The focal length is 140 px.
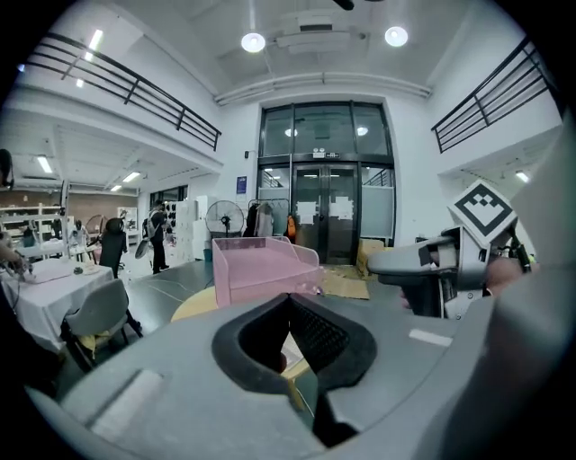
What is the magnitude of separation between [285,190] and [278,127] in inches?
78.95

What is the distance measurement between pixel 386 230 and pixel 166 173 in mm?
6752

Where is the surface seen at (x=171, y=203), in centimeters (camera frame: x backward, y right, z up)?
(-434.1, -452.6, 104.1)

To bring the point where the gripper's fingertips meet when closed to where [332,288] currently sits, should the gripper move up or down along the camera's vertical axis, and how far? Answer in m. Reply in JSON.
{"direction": "down", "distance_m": 0.848}

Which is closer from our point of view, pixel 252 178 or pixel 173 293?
pixel 173 293

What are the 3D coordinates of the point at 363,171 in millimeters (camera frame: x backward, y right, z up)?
(-2909, 1860, 1439)

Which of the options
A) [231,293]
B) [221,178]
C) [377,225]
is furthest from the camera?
[221,178]

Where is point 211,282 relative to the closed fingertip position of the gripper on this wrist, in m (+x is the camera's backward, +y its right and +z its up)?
(-1.915, -1.279, -0.834)

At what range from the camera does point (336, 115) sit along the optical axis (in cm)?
295.6

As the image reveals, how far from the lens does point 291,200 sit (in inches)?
129.42

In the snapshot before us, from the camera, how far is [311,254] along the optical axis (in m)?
0.35

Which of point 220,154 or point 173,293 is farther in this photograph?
point 220,154

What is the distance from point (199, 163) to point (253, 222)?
1948mm

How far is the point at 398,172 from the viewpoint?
2518 millimetres

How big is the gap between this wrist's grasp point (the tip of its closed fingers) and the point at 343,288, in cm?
216.8

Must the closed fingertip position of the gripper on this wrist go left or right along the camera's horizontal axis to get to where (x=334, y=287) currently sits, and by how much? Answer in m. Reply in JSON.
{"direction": "right", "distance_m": 0.722}

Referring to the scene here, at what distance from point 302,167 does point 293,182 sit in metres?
0.46

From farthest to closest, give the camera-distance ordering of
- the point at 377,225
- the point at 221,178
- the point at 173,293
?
the point at 221,178 → the point at 377,225 → the point at 173,293

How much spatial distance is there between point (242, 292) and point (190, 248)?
3.98 m

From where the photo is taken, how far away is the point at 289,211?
3.23m

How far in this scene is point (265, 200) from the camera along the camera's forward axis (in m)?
3.18

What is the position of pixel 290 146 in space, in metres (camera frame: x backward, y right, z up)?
(-3.291, 0.090, 2.223)

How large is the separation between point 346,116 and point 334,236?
3321 millimetres

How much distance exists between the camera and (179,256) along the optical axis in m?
3.31

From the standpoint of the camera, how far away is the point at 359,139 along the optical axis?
285.8 cm

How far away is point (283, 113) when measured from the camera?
3301 millimetres

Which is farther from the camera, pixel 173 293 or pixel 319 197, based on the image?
pixel 319 197
